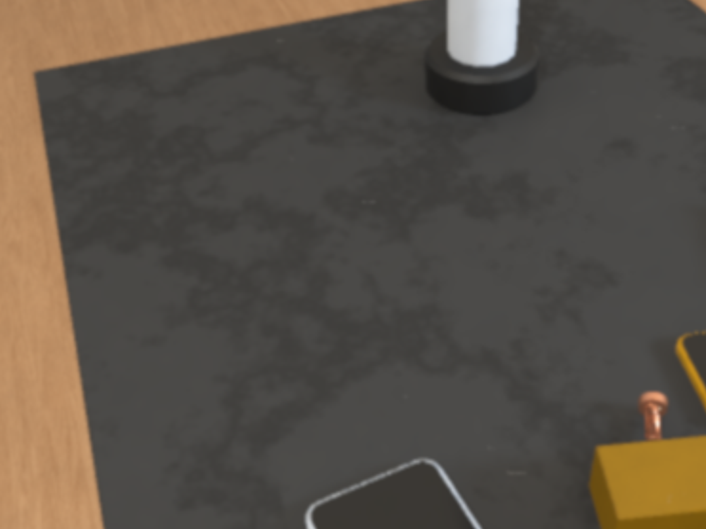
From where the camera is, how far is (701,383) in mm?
524

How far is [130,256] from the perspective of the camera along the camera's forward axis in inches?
25.54

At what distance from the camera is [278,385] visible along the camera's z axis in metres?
0.554

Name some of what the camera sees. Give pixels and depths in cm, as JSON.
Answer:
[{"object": "block", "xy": [703, 492], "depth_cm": 44.1}, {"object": "bolt", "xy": [651, 414], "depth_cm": 50.7}]

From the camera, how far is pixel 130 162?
2.398 ft

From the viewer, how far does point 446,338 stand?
57.4cm
